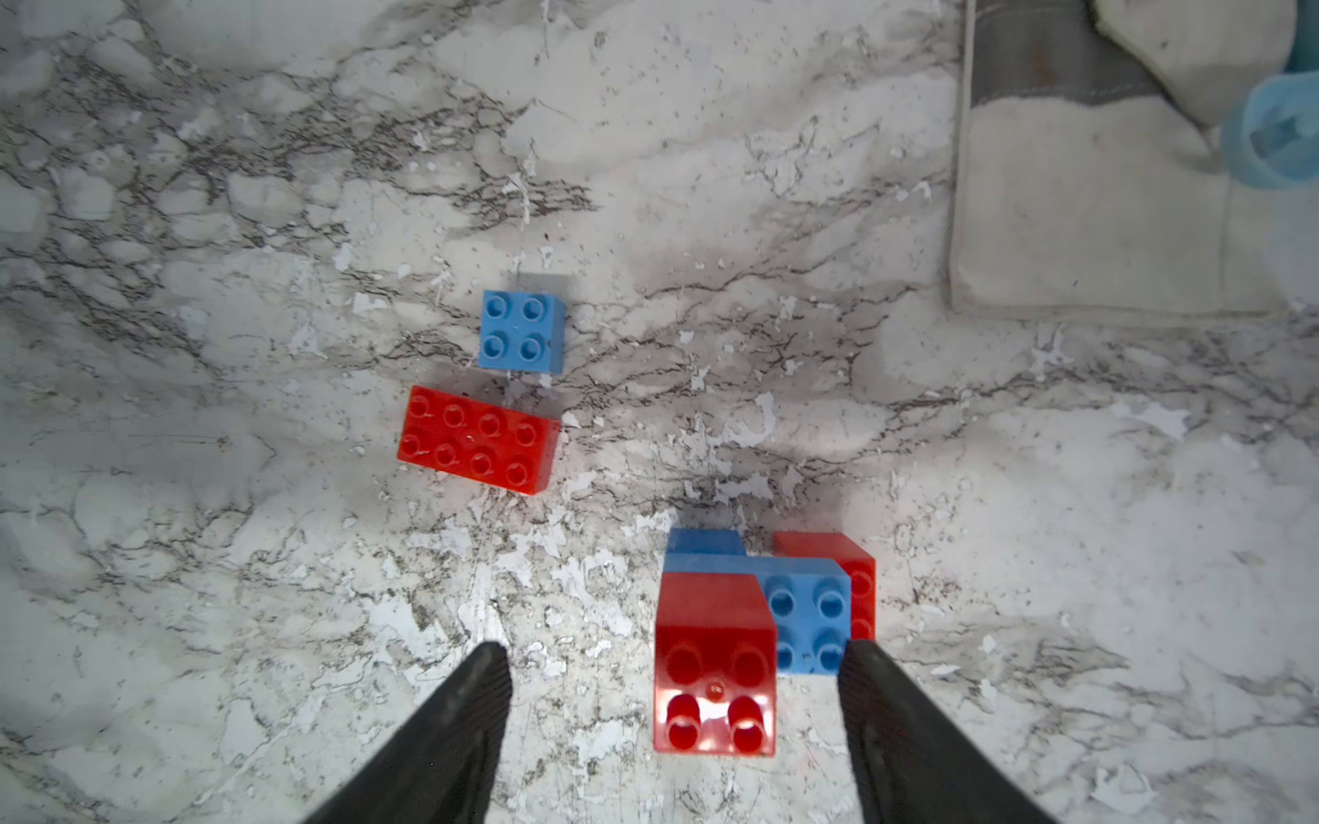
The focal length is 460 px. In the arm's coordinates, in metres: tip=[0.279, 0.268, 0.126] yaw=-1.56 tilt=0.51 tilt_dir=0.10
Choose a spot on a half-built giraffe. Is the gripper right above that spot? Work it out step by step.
Half-built giraffe: pixel (713, 627)
Where the gripper would land: (670, 620)
Error right in the image ≈ 0.011 m
Error up in the image ≈ 0.000 m
Image right, in the arm's axes = (cos(yaw), sin(yaw)) = (cos(-1.56), sin(-1.56)) = (0.011, -1.000)
Image up, in the arm's axes = (-sin(yaw), cos(yaw)) = (1.000, 0.011)
Move = error right × image right + error up × image up = 0.011 × (0.011, -1.000) + 0.000 × (1.000, 0.011) = (0.000, -0.011) m
New position = tip + move = (0.279, 0.268) + (0.000, -0.011) = (0.279, 0.257) m
Length of the move = √(0.000² + (-0.011)²) = 0.011 m
Lined up (within 0.02 m)? 0.011 < 0.02, so yes
